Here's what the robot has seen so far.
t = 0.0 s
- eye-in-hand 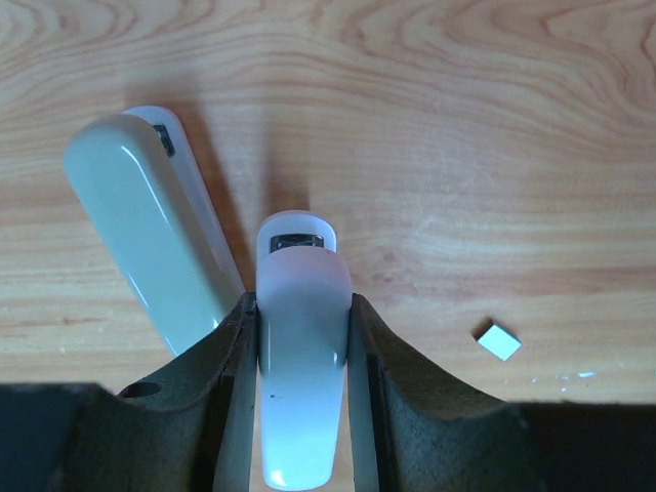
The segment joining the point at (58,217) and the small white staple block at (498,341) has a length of 20.8 cm.
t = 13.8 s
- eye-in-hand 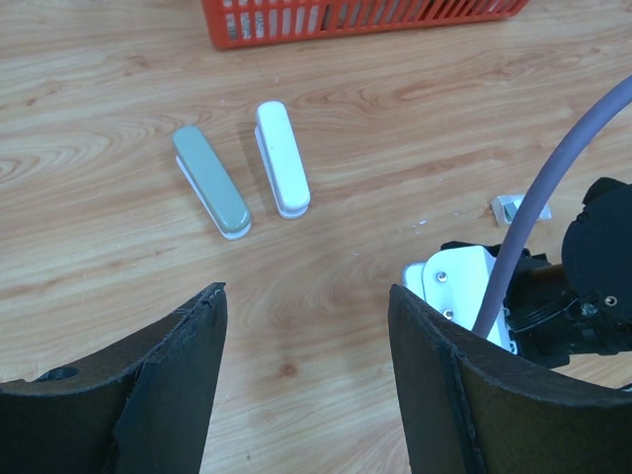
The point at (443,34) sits 52.0 cm from the camera.
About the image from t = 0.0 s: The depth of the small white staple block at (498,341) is 21.5 cm.
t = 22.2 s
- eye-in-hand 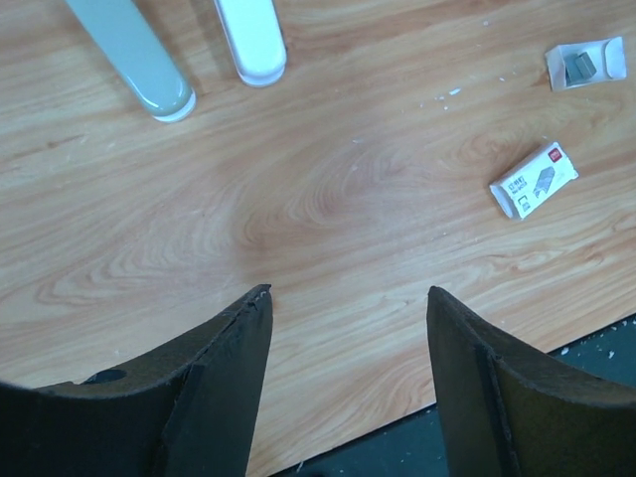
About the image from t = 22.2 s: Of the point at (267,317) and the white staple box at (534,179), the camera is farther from the white staple box at (534,179).
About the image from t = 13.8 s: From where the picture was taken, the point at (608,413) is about 4.4 cm away.
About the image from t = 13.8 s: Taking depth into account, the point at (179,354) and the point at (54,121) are 41.9 cm apart.
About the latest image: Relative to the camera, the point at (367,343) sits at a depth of 30.1 cm.
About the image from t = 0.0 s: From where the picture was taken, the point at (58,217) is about 18.5 cm away.
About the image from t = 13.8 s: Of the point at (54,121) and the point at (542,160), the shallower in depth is the point at (54,121).
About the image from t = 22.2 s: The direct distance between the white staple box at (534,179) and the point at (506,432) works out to 25.8 cm.
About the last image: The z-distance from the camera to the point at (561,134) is 30.9 cm.
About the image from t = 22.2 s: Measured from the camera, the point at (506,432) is 7.2 cm away.
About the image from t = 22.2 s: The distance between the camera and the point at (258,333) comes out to 12.6 cm.
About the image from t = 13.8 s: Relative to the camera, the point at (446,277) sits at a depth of 22.3 cm.
